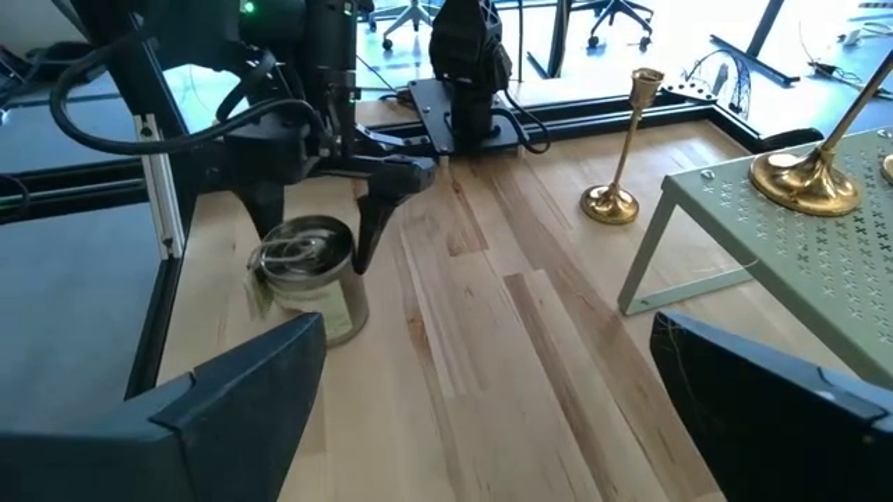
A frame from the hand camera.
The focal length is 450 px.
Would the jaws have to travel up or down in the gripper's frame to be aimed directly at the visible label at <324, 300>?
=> For pointing at the visible label at <324, 300>, the required vertical shift in the gripper's own frame is down.
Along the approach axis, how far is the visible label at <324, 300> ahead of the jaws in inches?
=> The fingertips would draw level with the visible label at <324, 300> after a forward move of 8.8 in.
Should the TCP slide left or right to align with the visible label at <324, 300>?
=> The lateral correction needed for the visible label at <324, 300> is to the left.
